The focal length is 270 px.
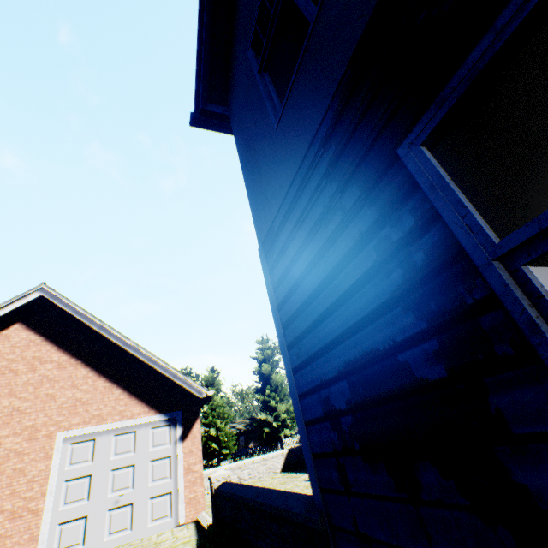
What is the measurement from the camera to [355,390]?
72.7 inches

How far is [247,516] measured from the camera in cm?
377

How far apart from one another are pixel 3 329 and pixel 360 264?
12118 mm

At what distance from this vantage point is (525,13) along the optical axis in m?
1.00

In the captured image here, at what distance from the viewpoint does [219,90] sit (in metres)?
5.25

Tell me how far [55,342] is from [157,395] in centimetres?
390

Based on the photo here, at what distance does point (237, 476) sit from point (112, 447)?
632 cm

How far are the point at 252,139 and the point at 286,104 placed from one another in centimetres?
114

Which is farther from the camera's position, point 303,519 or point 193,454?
point 193,454

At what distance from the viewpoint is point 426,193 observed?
1.36 meters

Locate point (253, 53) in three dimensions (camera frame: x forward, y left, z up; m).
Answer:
(3.93, 0.30, 3.17)

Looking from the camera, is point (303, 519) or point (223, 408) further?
point (223, 408)

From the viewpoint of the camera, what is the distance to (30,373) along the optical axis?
8.67 meters

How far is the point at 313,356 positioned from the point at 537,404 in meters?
1.51

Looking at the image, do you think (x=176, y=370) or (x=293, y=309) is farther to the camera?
(x=176, y=370)

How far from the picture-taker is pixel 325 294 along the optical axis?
86.0 inches

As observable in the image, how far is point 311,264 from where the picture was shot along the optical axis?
2395 millimetres

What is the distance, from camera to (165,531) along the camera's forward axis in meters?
7.77

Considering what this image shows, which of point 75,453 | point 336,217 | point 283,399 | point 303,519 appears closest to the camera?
point 336,217

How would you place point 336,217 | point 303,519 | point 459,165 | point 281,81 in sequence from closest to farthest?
point 336,217 → point 303,519 → point 459,165 → point 281,81

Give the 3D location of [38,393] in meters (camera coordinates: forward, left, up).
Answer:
(8.48, 7.27, -3.70)

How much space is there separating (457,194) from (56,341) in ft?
39.1

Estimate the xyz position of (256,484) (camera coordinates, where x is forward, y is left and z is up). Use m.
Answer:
(10.91, 0.70, -8.37)
